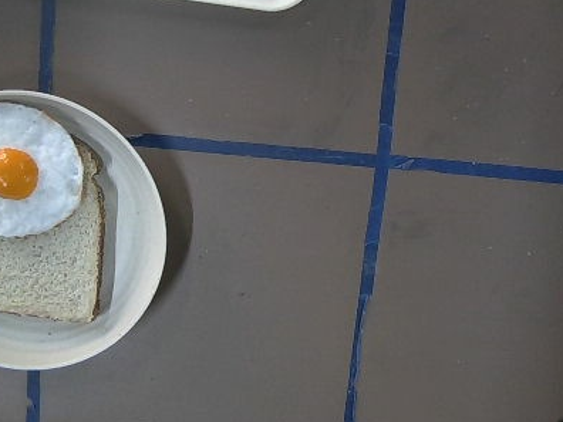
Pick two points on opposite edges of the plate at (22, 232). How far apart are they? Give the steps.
Physical size: about 19.9 cm
Endpoints: (22, 91), (22, 368)
Size in the image = 368 - 91 = 277 px
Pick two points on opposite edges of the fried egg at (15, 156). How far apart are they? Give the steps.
Physical size: about 9.1 cm
Endpoints: (15, 104), (15, 236)
Size in the image = 236 - 104 = 132 px
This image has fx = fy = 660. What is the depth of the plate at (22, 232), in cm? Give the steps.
Distance from the camera = focal length * physical size / size in the image = 660 * 19.9 / 277 = 47.4 cm
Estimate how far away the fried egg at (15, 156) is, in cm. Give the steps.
Distance from the camera = focal length * physical size / size in the image = 660 * 9.1 / 132 = 45.5 cm
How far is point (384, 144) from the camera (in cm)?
47.8
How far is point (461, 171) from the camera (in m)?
0.48
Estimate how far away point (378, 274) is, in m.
0.49
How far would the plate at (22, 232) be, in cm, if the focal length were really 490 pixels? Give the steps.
Distance from the camera = focal length * physical size / size in the image = 490 * 19.9 / 277 = 35.2 cm
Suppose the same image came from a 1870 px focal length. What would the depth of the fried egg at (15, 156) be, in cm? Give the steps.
Distance from the camera = focal length * physical size / size in the image = 1870 * 9.1 / 132 = 128.9 cm
